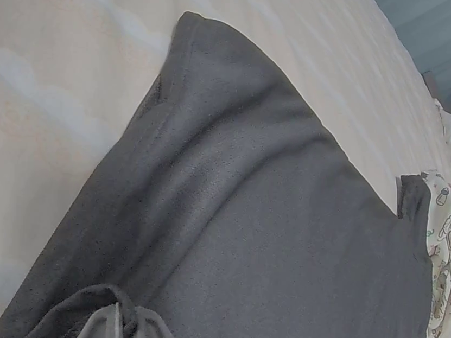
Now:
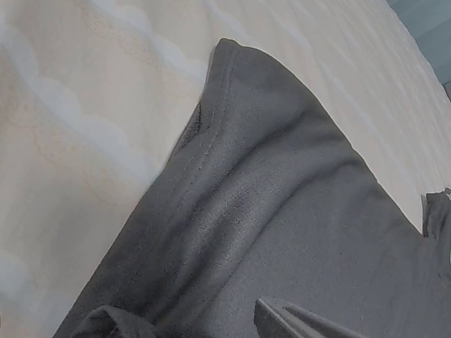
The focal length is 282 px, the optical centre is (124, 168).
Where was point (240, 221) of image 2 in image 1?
[201, 191]
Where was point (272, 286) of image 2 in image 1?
[236, 259]
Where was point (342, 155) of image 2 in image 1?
[311, 132]
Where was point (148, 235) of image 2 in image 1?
[102, 204]
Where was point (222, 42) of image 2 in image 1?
[185, 15]
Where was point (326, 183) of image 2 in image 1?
[294, 158]
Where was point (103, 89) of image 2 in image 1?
[60, 59]
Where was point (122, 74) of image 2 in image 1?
[81, 45]
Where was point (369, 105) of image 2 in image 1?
[341, 86]
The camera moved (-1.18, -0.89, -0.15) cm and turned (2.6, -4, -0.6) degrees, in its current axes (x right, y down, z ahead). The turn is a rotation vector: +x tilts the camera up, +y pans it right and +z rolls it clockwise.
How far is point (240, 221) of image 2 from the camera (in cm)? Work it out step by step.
Same point in image 1: (201, 191)
Lens distortion: too large to triangulate
Estimated depth ≈ 14.2 cm
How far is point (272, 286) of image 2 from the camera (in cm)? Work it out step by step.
Same point in image 1: (236, 259)
Lens distortion: too large to triangulate
Estimated depth ≈ 14.3 cm
